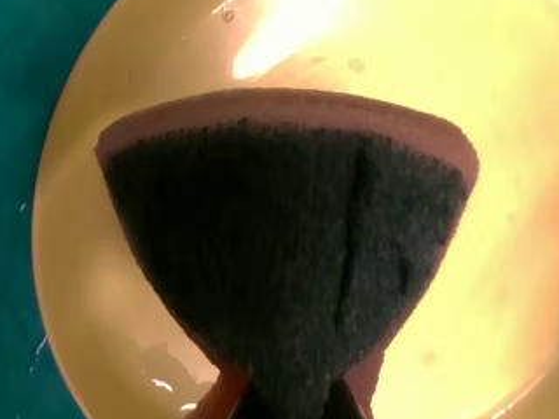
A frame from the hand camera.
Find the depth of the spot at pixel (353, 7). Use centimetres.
15.0 centimeters
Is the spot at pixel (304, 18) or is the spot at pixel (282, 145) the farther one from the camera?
the spot at pixel (304, 18)
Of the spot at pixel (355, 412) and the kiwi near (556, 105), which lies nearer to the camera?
no kiwi visible
